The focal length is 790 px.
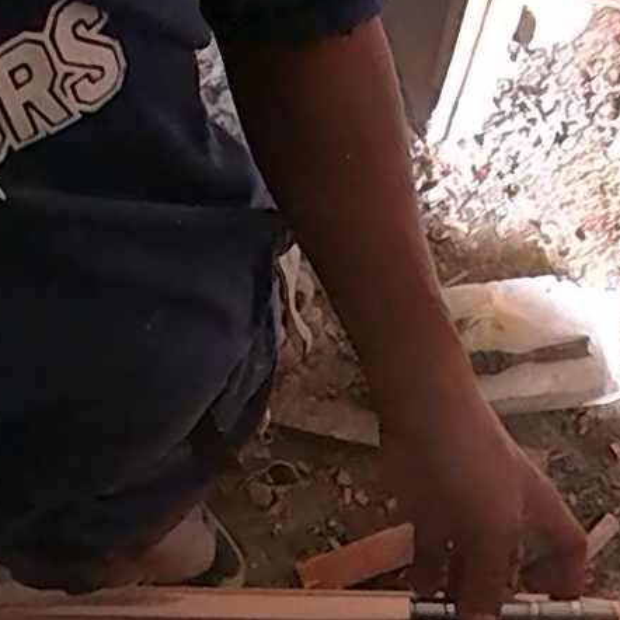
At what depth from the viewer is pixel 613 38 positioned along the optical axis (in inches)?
65.76

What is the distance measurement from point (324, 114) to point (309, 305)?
0.356 feet

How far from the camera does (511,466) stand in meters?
0.40

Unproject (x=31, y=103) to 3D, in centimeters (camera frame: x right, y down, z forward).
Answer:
(-8.6, -6.4, 24.5)

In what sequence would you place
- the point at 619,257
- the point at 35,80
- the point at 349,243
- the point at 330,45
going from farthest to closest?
the point at 619,257, the point at 349,243, the point at 330,45, the point at 35,80

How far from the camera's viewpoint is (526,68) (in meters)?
1.62

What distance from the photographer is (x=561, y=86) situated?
1.61m

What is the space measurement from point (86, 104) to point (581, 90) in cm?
153.2

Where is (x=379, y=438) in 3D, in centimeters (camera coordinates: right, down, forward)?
(3.9, 7.2, 44.0)

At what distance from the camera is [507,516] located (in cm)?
40.0

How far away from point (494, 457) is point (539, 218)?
117.0 cm

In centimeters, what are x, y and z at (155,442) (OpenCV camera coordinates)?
(-8.3, 7.1, 41.8)

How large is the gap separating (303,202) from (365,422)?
5.05 inches

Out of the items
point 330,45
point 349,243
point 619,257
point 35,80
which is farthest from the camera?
point 619,257

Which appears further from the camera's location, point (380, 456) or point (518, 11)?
point (518, 11)

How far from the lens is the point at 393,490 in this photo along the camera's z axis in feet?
1.43

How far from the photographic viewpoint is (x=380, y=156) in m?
0.41

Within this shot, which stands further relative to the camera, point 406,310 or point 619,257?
point 619,257

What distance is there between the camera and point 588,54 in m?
1.64

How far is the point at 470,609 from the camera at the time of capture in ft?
1.32

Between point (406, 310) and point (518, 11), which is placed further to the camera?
point (518, 11)

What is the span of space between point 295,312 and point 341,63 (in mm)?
141

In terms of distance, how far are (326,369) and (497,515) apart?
0.404 ft
